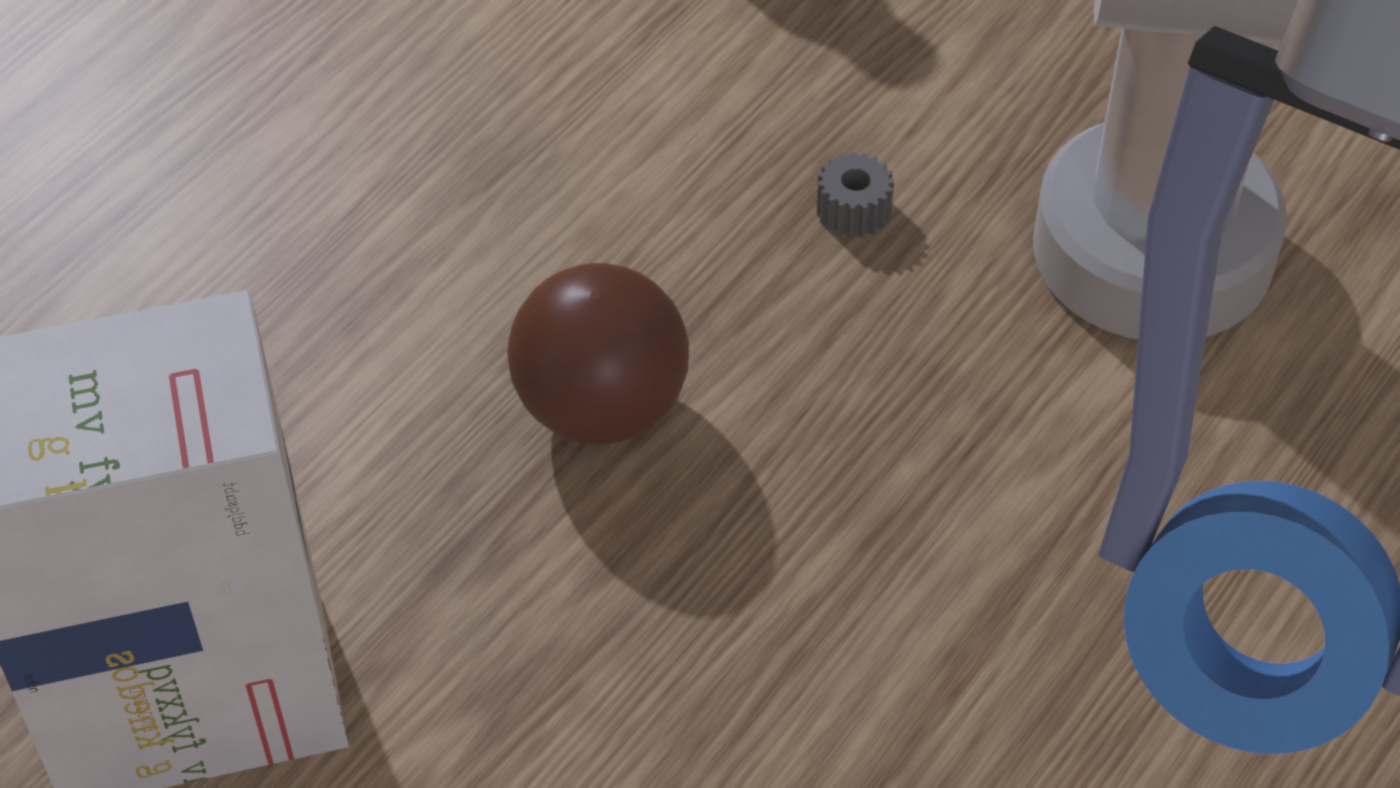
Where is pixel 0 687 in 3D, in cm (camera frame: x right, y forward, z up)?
(-24.3, 84.6, -10.2)

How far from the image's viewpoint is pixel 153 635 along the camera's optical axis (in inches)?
29.56

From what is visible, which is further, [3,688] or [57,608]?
[3,688]

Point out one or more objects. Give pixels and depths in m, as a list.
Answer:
- ball (598, 353): 0.860 m

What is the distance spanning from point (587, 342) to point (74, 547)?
218mm

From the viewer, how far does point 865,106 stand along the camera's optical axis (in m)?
1.018

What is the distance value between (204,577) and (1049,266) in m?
0.369

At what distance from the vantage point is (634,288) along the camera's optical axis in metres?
0.874

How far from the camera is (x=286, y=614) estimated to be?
760mm

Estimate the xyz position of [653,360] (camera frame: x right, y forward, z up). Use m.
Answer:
(-0.017, 0.867, 0.012)

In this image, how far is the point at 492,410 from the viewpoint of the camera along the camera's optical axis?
0.920 m

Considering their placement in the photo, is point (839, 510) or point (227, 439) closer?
point (227, 439)

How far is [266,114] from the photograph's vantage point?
101.6cm

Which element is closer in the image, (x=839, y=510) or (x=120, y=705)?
(x=120, y=705)

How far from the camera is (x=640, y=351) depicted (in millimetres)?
864

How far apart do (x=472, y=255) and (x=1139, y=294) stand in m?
0.262

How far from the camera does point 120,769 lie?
0.805 metres

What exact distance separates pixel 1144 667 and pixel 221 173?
547 mm
